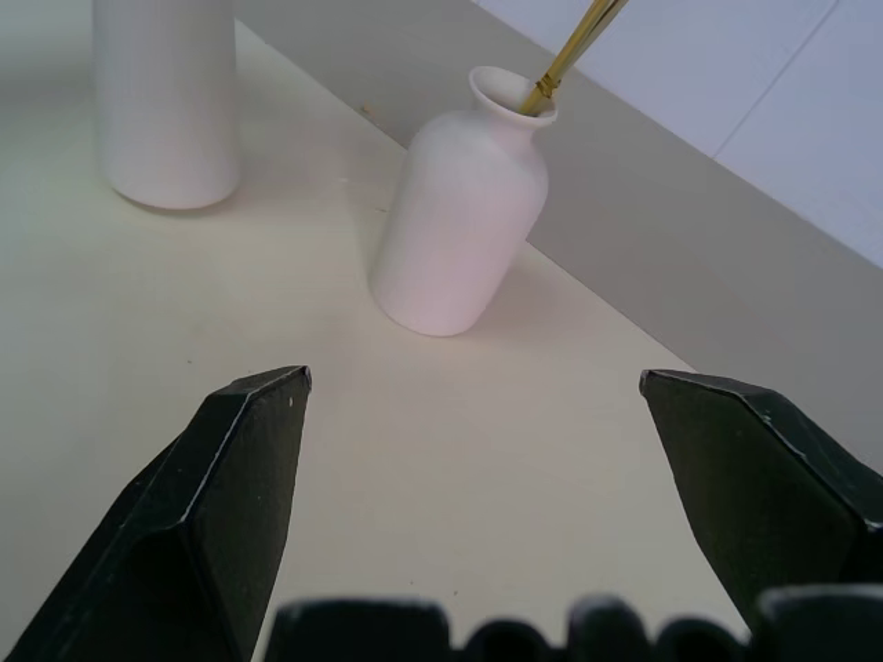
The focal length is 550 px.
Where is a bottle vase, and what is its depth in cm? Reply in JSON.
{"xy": [455, 219], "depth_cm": 27.2}
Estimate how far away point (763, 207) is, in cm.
65.9
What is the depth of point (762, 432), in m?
0.070
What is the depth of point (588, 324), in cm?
39.2
